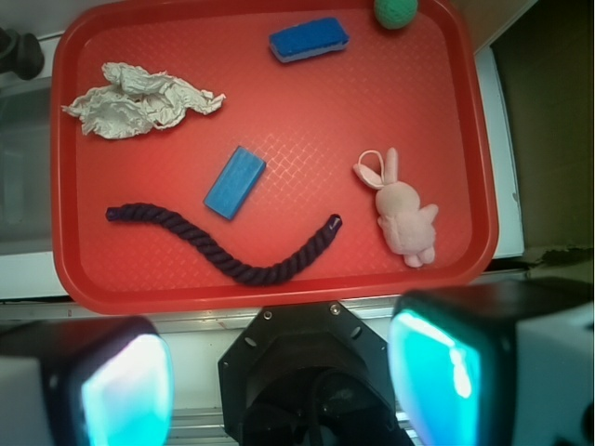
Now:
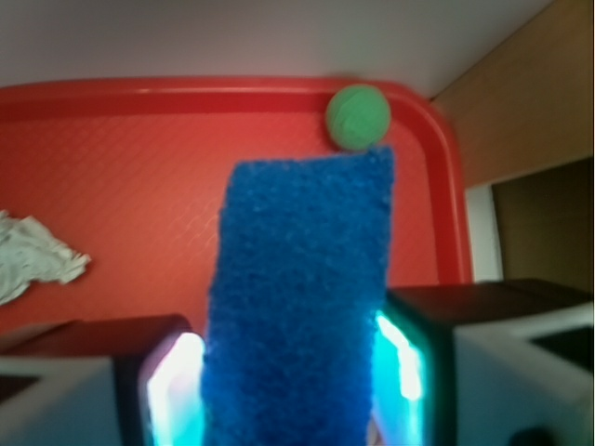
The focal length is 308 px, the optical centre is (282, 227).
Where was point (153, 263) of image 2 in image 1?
[264, 102]
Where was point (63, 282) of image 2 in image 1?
[207, 113]
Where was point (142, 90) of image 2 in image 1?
out of view
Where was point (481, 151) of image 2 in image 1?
[480, 23]
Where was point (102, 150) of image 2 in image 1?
[228, 34]
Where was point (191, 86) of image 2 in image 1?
out of view
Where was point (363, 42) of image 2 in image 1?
out of view
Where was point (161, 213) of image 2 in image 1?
[267, 71]
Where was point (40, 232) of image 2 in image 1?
[192, 82]
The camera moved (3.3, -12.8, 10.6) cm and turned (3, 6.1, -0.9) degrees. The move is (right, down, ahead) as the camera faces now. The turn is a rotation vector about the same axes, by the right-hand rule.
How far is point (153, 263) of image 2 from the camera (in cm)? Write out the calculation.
Match in image 1: (264, 102)
Lens distortion: small
Without the rotation = (264, 102) rotated by (-3, -6.1, 0.9) degrees = (233, 119)
Shift in y = 119 - 263 = -144 px
Pixels from centre = 119 - 227 = -108 px
Depth = (focal length * move down - pixels from centre * move ahead) / shift = (308 * (-12.8) - (-108) * 10.6) / (-144) = (-3942.4 - (-1144.8)) / (-144) = -2797.6 / (-144) = 19.4 cm
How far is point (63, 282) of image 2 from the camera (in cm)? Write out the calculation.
Match in image 1: (207, 113)
Lens distortion: too large to triangulate
Estimated depth: about 17.4 cm
